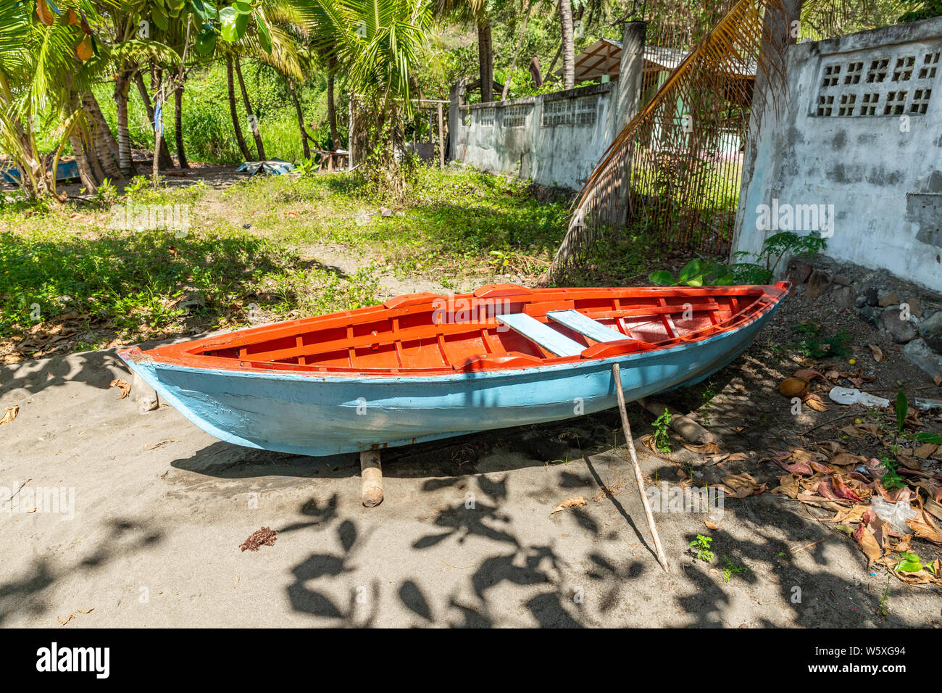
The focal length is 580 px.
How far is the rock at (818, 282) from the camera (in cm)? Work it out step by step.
Endpoints: (815, 269), (815, 298)
Real span ≈ 30.2 cm
Apparent span = 298 - 269 = 29 px
Depth = focal length * real span / apparent span = 580 * 30.2 / 29 = 604.0 cm
